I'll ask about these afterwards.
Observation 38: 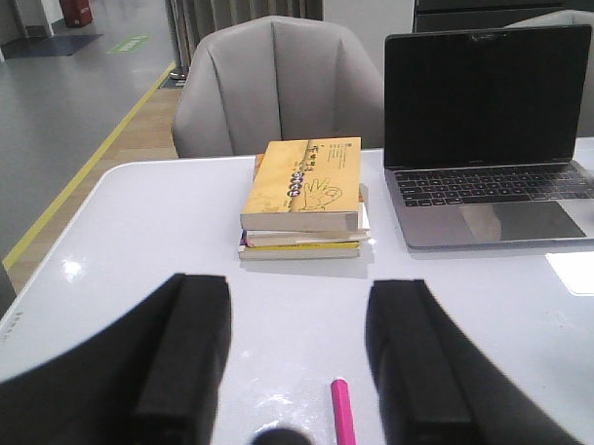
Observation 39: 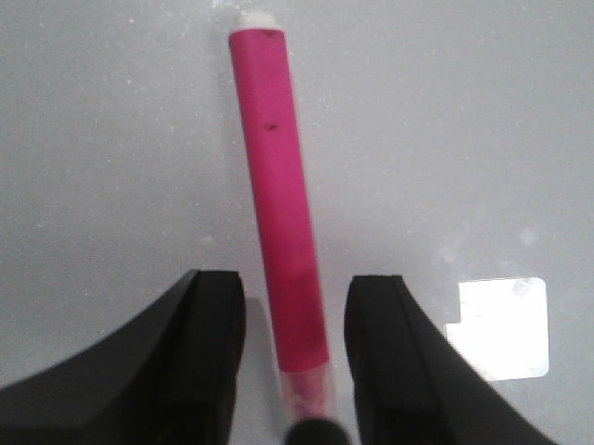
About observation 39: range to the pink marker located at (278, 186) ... 5.1 in
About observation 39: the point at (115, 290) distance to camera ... 5.4 in
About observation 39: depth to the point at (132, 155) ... 5.3 in
